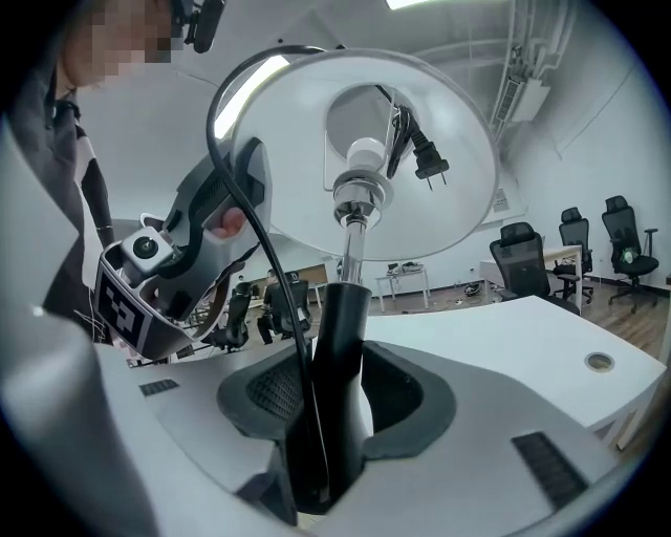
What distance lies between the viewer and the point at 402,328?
0.547 m

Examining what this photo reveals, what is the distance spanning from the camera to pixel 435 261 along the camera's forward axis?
11.437 ft

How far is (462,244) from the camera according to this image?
3.117 metres

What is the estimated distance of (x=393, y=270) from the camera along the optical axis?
295.2cm

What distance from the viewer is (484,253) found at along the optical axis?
2.835m

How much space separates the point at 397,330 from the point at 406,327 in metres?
0.036

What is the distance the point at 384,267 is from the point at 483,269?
8.658 ft

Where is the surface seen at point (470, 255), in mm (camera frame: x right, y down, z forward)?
(3084, -227, 3028)

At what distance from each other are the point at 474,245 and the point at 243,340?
473.8 centimetres

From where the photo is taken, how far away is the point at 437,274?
346.6cm

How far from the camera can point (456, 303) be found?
2383mm

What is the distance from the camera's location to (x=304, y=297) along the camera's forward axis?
1984mm

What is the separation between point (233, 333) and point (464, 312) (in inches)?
87.07

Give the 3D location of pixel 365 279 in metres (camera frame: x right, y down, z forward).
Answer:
(0.844, 0.408, 4.508)

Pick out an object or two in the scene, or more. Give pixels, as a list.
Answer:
- black stem [341, 335]
- plug [426, 158]
